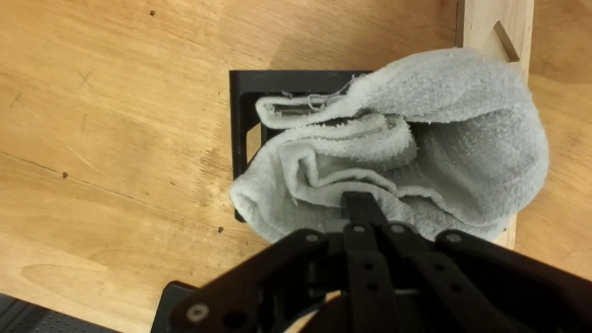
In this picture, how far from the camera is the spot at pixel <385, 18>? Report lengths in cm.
Around 27.7 centimeters

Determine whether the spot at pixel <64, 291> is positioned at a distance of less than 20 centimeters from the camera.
No

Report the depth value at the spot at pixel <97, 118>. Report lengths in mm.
Around 303 millimeters

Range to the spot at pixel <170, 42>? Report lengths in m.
Around 0.286 meters

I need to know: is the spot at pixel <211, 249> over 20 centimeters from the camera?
Yes

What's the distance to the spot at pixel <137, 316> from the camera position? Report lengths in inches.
Around 13.8 inches

